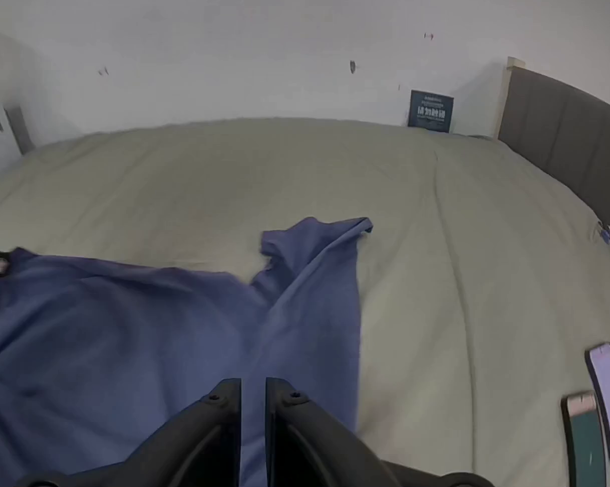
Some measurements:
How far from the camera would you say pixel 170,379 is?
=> 21.3 centimetres
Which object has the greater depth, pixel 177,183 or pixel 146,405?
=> pixel 177,183
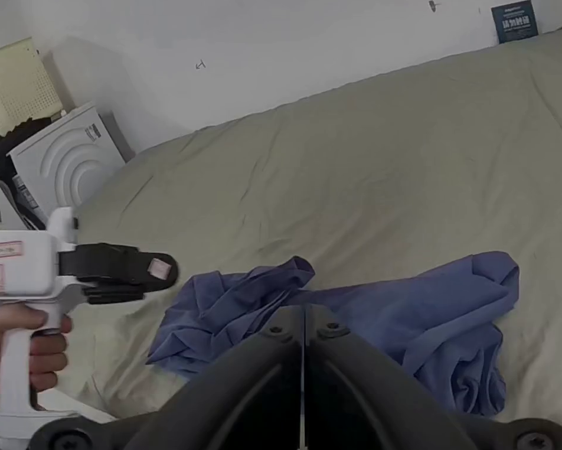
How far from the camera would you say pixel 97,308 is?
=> 55.1 centimetres
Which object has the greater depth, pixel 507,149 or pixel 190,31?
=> pixel 190,31
